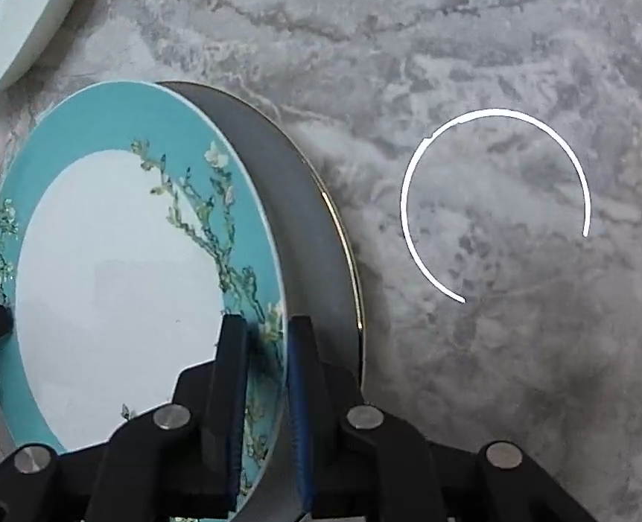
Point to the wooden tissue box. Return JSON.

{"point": null}

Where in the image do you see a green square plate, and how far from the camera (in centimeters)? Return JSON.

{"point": null, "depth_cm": null}

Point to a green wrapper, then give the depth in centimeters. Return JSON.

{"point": null, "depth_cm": null}

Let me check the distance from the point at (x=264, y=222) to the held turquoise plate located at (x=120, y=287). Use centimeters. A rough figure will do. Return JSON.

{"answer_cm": 8}

